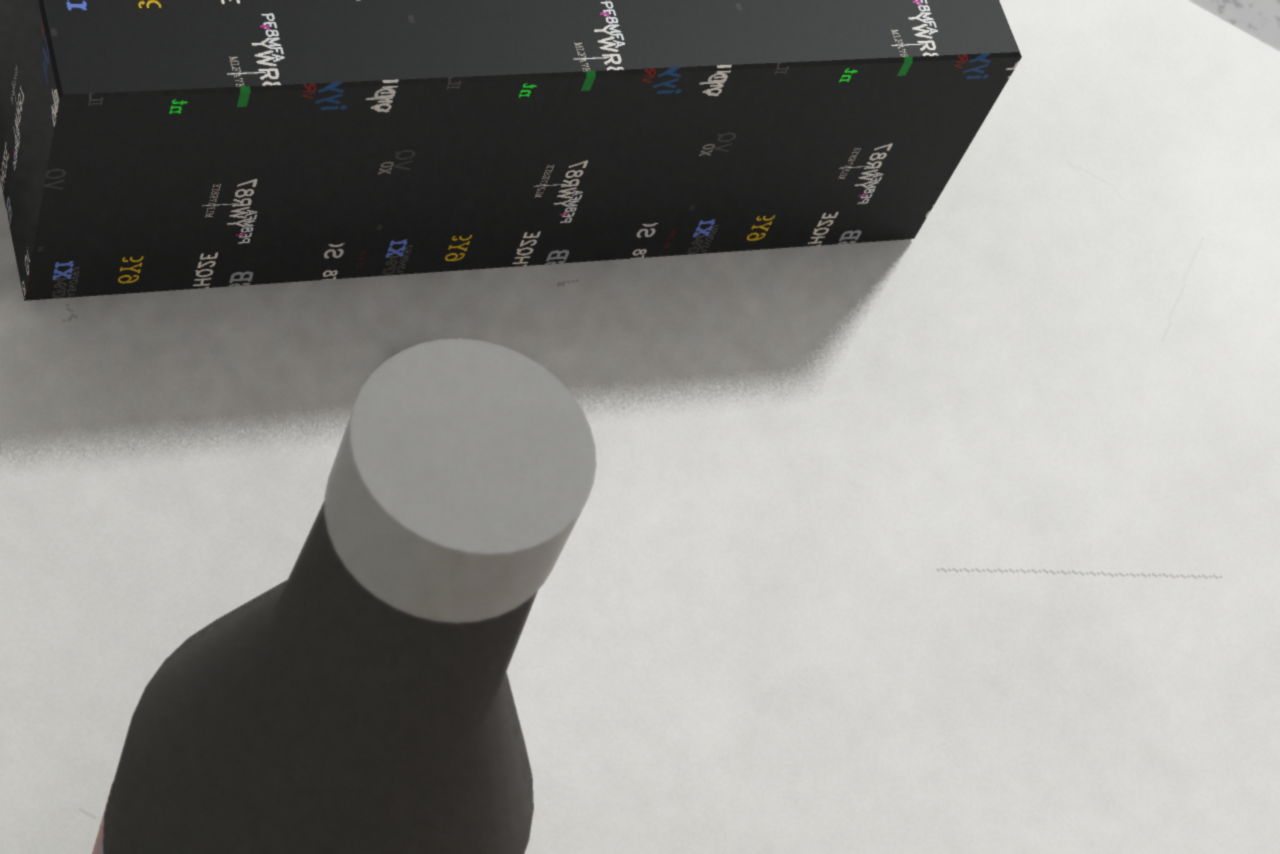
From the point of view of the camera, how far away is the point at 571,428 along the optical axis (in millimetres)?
358

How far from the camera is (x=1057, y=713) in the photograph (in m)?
0.64

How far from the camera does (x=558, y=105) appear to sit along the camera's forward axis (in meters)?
0.61

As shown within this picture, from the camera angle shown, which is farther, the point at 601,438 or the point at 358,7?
the point at 601,438

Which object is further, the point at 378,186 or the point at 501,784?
the point at 378,186

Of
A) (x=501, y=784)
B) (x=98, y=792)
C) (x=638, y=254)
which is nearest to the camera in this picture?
(x=501, y=784)

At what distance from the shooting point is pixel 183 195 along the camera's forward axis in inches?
23.73

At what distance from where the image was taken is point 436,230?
63.8cm

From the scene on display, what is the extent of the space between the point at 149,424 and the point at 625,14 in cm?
13.0

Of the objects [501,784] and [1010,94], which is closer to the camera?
[501,784]

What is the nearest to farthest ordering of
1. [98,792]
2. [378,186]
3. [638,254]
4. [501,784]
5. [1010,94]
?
[501,784] < [98,792] < [378,186] < [638,254] < [1010,94]

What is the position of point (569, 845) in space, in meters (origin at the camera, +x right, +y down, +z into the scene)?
(-0.014, 0.083, 0.588)

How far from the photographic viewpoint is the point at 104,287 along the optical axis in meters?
0.62

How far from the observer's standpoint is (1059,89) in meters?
0.73

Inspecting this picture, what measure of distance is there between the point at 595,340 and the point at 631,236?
0.083 ft

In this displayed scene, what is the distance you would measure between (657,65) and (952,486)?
0.12 m

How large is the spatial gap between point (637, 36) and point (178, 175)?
0.322 feet

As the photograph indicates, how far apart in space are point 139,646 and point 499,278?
125mm

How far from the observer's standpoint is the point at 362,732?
0.38 metres

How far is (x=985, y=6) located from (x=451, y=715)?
30.8 centimetres

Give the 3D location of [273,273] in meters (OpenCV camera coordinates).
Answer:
(-0.079, -0.033, 0.636)

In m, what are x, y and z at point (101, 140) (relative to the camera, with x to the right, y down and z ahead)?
(-0.105, -0.056, 0.579)

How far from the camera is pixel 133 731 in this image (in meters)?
0.42
